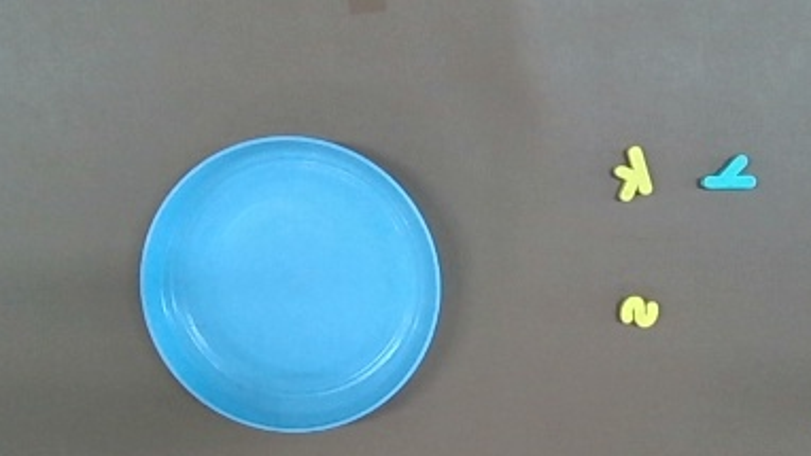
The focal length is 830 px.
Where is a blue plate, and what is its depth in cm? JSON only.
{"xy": [289, 257], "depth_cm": 55.6}
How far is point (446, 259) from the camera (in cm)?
56.1
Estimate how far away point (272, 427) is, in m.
0.555
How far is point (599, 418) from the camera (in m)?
0.577
